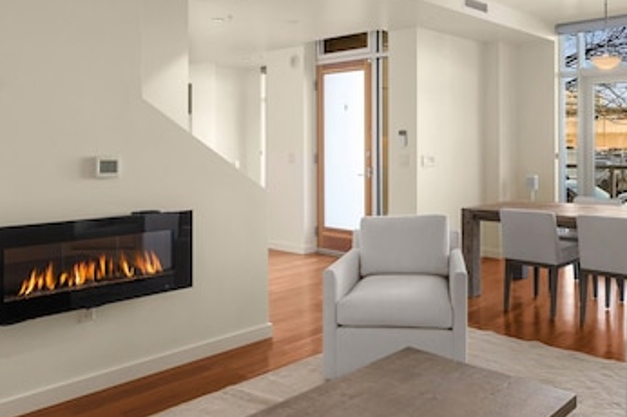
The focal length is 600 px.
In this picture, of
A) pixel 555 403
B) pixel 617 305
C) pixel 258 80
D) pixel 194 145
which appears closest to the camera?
pixel 555 403

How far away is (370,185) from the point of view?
680cm

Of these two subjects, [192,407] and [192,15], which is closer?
[192,407]

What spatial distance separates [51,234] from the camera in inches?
130

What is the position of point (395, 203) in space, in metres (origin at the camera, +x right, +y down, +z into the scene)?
(0.88, -0.06, 6.30)

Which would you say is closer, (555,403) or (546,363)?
(555,403)

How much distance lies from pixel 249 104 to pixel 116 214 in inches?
204

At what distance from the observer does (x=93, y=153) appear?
3.46 m

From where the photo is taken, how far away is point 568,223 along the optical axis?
442 centimetres

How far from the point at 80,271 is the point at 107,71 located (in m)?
1.09

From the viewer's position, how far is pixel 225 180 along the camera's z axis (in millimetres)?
4067

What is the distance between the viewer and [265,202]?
14.1 feet

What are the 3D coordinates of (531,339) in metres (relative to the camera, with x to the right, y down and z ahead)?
(1.47, 0.87, 3.97)

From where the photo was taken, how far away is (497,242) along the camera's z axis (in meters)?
6.87

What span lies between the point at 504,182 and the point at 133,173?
4.57m

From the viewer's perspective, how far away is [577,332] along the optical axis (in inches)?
160

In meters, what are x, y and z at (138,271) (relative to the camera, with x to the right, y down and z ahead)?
(-0.98, 0.34, 3.67)

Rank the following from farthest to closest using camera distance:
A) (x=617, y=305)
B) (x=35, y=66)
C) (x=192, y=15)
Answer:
(x=192, y=15) → (x=617, y=305) → (x=35, y=66)

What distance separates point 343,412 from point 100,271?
1.91m

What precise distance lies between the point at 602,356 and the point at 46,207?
130 inches

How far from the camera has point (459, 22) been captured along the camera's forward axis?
562 centimetres

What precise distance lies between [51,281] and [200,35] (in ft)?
12.2

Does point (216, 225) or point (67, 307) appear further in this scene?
point (216, 225)
